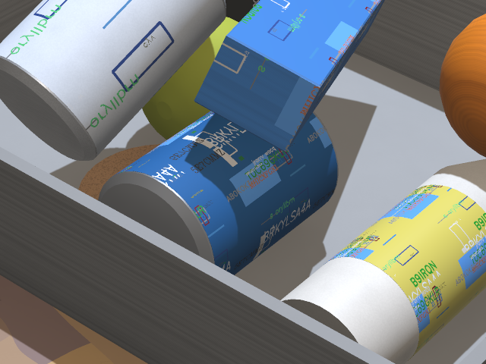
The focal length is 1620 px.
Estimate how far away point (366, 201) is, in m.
0.89
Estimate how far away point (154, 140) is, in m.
0.92
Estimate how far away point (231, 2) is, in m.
0.94
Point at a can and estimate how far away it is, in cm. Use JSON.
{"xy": [226, 188], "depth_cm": 77.3}
